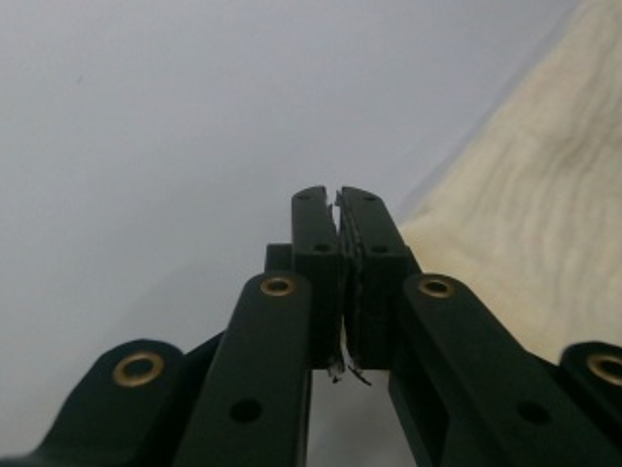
Tell me the distance from the viewpoint to the cloth at (595, 195). (in inches)
7.0

Tell me the distance from the viewpoint to pixel (152, 298). (in inches)
5.6

Tell me the distance from the viewpoint to pixel (387, 82). (in inches)
8.3

Tell me the distance from the viewpoint to pixel (405, 312). (in inches)
3.0

Tell me the distance from the viewpoint to pixel (556, 137). (in inches)
7.7

Tell me the distance from the viewpoint to pixel (53, 399). (in inches)
4.8

Compared with pixel (601, 30), is pixel (434, 199) farther from the camera?
Nope

What is the distance between pixel (152, 298) and the cloth at (595, 195), measured point to point? (in inches)
7.1

